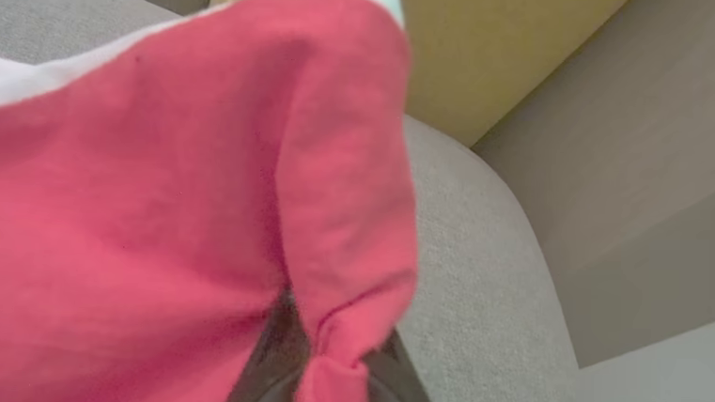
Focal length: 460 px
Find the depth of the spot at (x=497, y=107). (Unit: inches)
Roughly 18.9 in.
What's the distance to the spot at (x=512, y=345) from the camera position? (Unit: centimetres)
About 28.4 cm from the camera.
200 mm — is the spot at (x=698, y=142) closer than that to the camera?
no
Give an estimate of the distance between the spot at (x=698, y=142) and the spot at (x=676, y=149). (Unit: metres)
Best guess: 0.015 m.
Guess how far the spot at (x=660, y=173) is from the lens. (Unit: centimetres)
Around 36.6 cm.
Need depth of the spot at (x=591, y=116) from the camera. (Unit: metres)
I'd estimate 0.429 m.
